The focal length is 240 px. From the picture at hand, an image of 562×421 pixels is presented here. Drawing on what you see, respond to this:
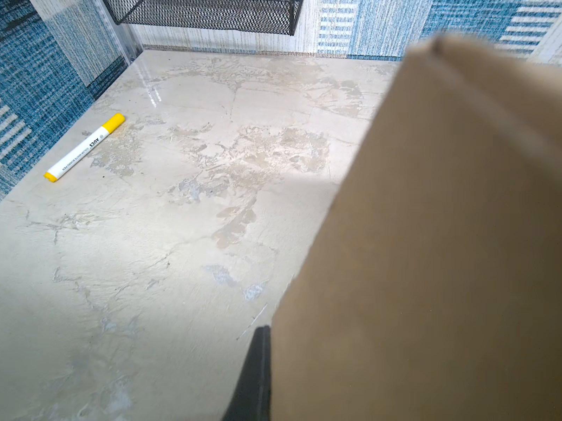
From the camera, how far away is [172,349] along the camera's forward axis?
0.213 metres

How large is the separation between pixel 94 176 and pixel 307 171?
0.974ft

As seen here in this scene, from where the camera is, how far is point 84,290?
23.9cm

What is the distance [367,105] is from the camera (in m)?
0.397

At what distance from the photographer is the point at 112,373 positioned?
0.666 ft

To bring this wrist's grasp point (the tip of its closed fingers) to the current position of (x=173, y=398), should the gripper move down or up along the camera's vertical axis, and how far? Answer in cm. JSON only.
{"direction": "down", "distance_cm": 9.7}

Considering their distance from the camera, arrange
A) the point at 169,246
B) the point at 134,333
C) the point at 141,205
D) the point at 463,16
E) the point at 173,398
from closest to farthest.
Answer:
the point at 173,398 → the point at 134,333 → the point at 169,246 → the point at 141,205 → the point at 463,16

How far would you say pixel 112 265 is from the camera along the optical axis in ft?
0.832

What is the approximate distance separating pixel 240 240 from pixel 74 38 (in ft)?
1.675

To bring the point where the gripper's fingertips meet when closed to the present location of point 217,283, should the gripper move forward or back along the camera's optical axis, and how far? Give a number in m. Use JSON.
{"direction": "forward", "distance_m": 0.148}

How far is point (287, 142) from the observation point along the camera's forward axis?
13.86 inches

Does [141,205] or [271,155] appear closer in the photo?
[141,205]

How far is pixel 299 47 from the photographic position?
1.668ft

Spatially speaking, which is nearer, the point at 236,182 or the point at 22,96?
the point at 236,182

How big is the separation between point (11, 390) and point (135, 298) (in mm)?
111

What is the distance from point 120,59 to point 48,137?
0.820ft

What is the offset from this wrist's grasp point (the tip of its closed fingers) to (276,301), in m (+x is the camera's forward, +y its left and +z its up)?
(0.140, 0.000, -0.036)

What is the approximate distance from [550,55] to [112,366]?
0.819 metres

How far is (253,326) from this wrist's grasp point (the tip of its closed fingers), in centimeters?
14.0

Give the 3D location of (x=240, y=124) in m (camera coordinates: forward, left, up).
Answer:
(0.375, 0.067, 0.131)

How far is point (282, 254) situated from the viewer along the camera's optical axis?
260 millimetres

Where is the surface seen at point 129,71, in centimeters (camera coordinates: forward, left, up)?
(46.6, 31.3, 26.9)

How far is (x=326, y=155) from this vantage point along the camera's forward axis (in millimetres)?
338

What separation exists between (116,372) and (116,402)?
0.068 feet

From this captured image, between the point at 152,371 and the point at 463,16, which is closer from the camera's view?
the point at 152,371

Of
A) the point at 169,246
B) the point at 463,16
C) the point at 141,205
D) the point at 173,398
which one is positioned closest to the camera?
the point at 173,398

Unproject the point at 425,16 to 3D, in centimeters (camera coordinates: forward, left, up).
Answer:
(44.3, -27.0, 34.1)
